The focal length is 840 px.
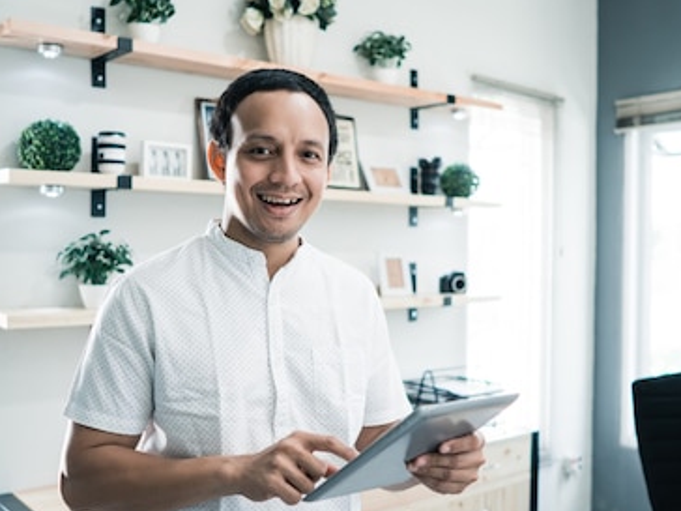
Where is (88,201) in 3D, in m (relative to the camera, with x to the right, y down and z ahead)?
(-0.81, -0.17, 2.71)

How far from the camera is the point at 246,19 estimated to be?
9.85 feet

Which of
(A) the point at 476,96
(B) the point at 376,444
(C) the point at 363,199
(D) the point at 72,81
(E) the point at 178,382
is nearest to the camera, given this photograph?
(B) the point at 376,444

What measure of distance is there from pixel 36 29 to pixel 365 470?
183cm

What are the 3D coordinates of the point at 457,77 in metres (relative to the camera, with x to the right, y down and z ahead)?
(0.53, -0.81, 3.85)

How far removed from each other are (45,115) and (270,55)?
85 cm

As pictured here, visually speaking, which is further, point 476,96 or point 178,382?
point 476,96

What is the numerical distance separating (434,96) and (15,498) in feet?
7.00

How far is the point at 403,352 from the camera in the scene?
363 centimetres

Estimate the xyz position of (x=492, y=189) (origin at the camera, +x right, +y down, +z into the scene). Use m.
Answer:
(0.74, -0.32, 4.08)

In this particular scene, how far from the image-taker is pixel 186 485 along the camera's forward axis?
3.81ft

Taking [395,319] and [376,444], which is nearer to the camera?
[376,444]

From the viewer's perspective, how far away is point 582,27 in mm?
4460

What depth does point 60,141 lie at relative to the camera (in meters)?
2.48

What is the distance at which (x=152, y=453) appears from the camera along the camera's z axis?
1.29 m

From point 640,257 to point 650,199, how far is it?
302mm

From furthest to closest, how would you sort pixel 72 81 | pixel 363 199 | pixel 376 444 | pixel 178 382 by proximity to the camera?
pixel 363 199 → pixel 72 81 → pixel 178 382 → pixel 376 444

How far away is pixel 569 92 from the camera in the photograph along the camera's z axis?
4.37 meters

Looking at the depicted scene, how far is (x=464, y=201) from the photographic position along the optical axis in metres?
3.59

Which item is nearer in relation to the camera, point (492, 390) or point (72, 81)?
point (72, 81)

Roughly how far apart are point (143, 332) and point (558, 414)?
3.46 metres

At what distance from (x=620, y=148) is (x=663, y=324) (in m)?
0.93

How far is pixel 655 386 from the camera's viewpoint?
258 cm
